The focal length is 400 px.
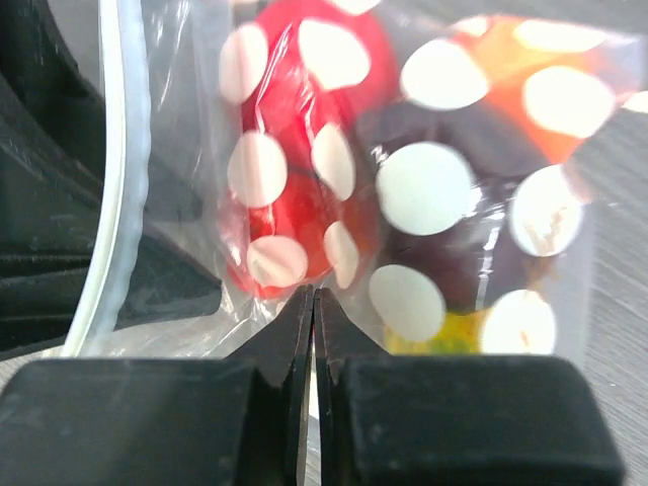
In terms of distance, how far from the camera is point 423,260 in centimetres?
14.3

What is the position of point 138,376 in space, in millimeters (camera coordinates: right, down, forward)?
(-15, 11, 34)

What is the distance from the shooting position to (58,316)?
0.123 meters

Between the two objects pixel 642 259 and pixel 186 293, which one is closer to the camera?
pixel 186 293

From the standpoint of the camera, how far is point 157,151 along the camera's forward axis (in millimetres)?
221

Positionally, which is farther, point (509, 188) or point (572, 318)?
point (572, 318)

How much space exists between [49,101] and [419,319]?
167 mm

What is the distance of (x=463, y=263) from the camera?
14.0cm

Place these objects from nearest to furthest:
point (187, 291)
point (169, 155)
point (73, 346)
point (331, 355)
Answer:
point (331, 355)
point (73, 346)
point (187, 291)
point (169, 155)

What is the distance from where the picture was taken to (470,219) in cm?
13.8

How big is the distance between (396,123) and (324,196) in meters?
0.037

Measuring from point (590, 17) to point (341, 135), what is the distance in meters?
0.194

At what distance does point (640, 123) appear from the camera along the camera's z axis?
22.9 cm

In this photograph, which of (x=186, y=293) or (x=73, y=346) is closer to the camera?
(x=73, y=346)

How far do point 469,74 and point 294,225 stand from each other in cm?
8.4

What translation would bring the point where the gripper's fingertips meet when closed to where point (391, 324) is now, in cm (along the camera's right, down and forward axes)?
(2.9, 1.1, -0.1)

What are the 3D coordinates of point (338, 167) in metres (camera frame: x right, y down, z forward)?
(0.007, -0.030, 0.148)

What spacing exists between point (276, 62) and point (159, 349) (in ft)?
0.547

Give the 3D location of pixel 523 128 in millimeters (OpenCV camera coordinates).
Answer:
(72, -42, 138)

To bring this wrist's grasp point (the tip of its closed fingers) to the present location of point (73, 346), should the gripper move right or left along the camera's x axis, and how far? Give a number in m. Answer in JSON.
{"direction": "left", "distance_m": 0.069}

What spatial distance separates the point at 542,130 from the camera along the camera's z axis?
0.138 meters

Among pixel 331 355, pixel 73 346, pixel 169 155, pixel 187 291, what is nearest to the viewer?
pixel 331 355

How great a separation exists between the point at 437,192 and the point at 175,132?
15.5cm

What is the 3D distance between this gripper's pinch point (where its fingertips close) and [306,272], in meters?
0.014

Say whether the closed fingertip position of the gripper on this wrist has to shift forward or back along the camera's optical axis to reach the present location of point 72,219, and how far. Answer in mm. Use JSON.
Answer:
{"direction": "back", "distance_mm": 41}

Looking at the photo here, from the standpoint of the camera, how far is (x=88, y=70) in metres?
0.226

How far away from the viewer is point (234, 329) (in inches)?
8.88
